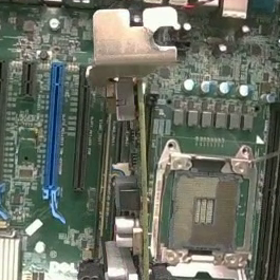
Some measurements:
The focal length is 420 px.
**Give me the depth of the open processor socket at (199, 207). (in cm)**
Roughly 31.0 cm.

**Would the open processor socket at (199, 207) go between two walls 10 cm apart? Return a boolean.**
True

